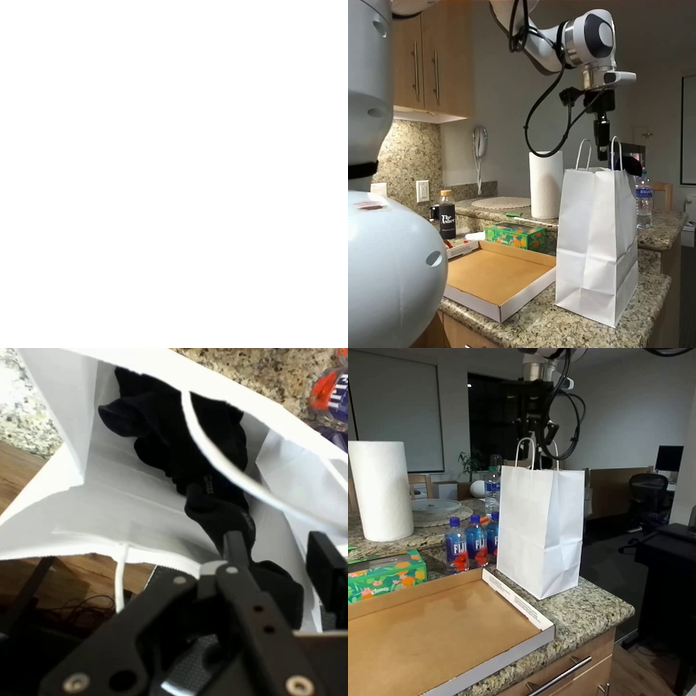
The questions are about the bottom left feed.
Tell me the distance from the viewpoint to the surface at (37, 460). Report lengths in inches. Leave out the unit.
55.4
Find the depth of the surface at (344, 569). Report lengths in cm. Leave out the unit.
12.2
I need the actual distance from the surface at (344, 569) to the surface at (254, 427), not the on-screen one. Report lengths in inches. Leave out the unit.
15.2
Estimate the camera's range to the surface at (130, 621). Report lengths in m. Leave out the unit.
0.101
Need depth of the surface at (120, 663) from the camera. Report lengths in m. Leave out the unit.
0.086
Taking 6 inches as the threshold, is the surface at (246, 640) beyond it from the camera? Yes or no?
No.
